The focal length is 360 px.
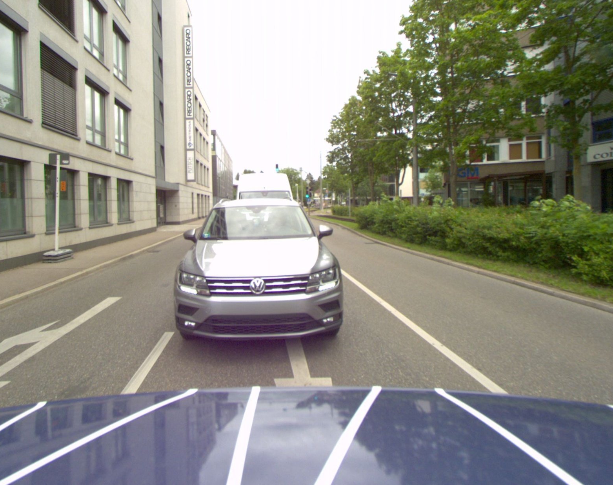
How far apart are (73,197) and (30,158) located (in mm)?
2801

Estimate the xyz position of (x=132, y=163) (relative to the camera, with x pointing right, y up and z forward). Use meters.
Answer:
(-8.61, 3.84, 16.20)

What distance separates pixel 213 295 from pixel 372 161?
32.8 metres

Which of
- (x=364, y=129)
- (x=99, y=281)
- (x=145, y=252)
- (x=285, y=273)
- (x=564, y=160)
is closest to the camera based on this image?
(x=285, y=273)

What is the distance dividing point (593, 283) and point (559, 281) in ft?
3.02

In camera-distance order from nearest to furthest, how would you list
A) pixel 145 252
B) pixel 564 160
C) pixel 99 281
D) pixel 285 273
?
pixel 285 273 → pixel 99 281 → pixel 145 252 → pixel 564 160

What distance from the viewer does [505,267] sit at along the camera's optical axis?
8827mm

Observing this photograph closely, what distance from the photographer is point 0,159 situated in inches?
292

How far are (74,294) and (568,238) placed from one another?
31.0ft

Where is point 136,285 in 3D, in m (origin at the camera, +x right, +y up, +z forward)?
(-3.81, -0.94, 7.55)

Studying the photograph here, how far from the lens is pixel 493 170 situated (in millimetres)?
29693

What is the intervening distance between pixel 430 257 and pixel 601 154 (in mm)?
11910

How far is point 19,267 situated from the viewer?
8197 mm

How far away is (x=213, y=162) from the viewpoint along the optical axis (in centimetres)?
4738

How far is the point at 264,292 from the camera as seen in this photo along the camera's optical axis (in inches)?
132

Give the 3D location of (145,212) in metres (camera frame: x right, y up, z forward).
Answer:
(-8.80, 1.58, 18.15)

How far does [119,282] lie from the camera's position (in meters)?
7.93

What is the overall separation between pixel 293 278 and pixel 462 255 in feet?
26.7

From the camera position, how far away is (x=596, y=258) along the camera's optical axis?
22.1 ft

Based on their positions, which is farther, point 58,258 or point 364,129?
point 364,129

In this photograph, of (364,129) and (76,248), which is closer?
(76,248)

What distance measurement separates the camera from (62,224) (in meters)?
10.6

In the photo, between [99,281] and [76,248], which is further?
[76,248]
